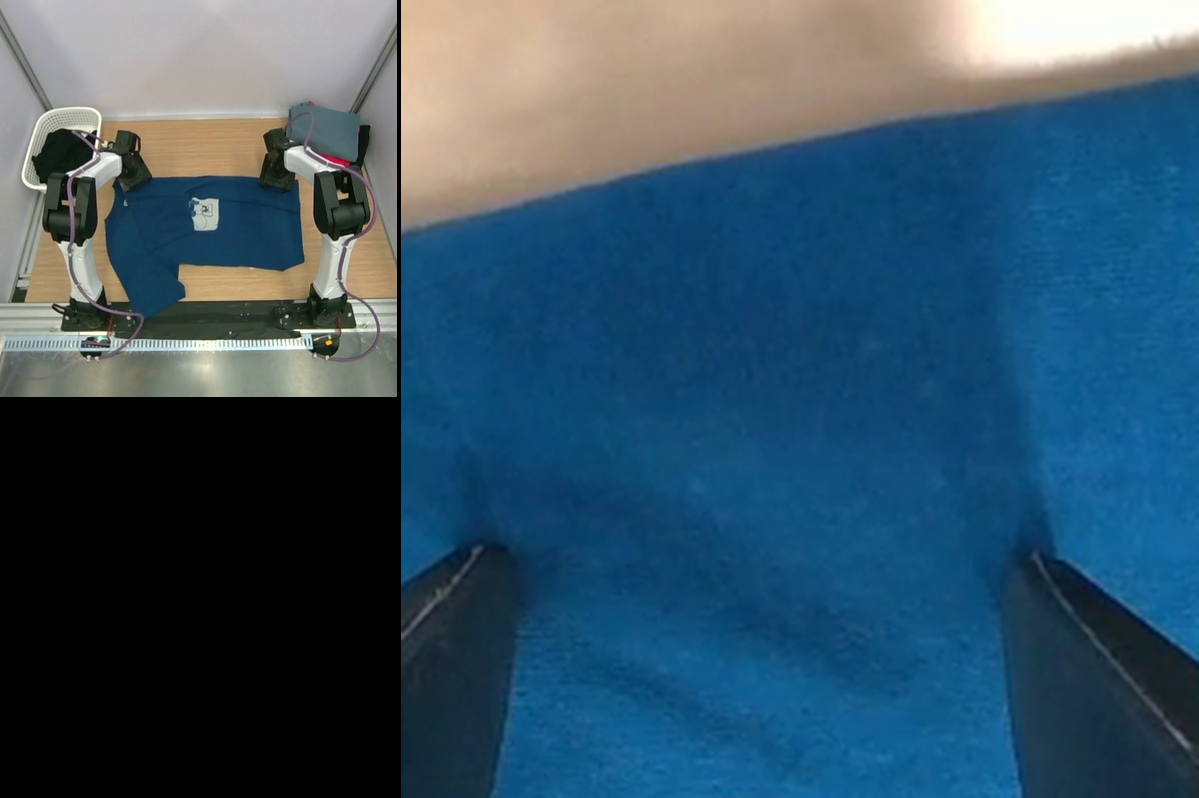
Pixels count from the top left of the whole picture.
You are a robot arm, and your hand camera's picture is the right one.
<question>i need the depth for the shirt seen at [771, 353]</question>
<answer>137 millimetres.</answer>
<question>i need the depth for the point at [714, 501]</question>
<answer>144 millimetres.</answer>
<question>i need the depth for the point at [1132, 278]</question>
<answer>136 millimetres.</answer>
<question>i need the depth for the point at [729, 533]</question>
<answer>146 millimetres.</answer>
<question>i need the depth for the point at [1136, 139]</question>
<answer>131 millimetres.</answer>
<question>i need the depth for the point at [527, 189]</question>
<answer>136 millimetres.</answer>
